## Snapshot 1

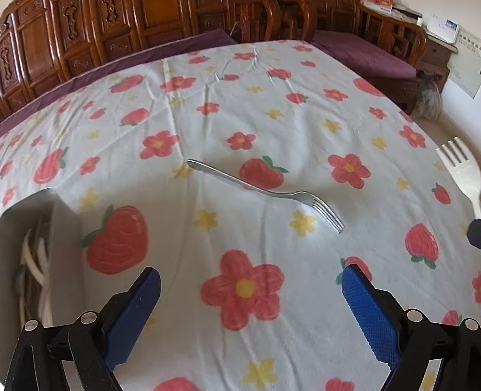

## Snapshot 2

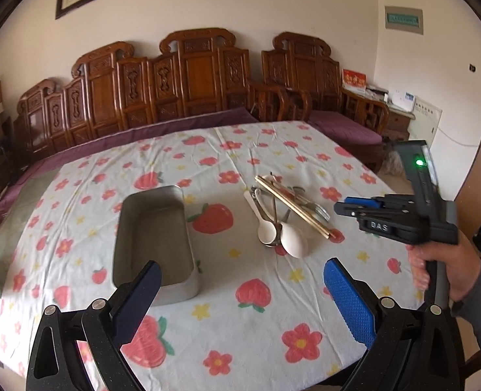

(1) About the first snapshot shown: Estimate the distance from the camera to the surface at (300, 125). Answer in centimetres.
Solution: 30.8 cm
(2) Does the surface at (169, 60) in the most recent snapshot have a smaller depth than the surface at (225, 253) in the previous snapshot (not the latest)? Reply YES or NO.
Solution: NO
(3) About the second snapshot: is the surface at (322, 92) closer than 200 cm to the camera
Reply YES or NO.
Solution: YES
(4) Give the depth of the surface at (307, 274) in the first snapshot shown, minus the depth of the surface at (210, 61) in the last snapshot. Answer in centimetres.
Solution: -95.3 cm
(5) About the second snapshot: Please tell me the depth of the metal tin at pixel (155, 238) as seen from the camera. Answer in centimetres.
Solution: 33.8 cm
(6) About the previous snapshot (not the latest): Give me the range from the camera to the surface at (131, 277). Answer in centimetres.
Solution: 19.1 cm
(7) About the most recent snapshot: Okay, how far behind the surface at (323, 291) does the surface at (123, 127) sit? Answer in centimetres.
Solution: 91.8 cm
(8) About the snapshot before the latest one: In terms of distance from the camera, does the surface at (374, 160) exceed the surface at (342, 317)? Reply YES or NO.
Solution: YES
